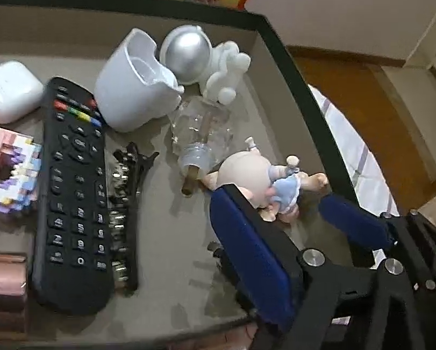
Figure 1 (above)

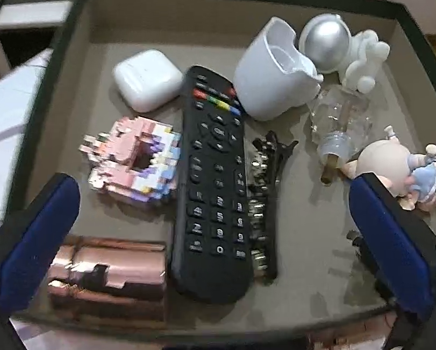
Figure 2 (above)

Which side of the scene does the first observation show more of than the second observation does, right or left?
Right.
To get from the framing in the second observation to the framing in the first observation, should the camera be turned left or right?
Right.
